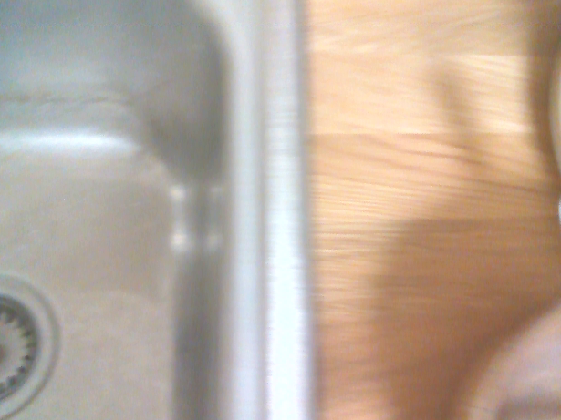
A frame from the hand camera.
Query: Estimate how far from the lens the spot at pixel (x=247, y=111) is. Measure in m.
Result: Approx. 0.293 meters
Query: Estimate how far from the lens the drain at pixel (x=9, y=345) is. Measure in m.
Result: Approx. 0.438 meters
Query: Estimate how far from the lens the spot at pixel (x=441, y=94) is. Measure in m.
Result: Approx. 0.310 meters
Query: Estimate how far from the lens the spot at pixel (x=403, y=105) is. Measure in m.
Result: Approx. 0.305 meters
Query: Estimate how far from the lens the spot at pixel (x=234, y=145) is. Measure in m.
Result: Approx. 0.291 meters
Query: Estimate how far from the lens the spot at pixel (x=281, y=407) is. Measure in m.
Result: Approx. 0.254 meters
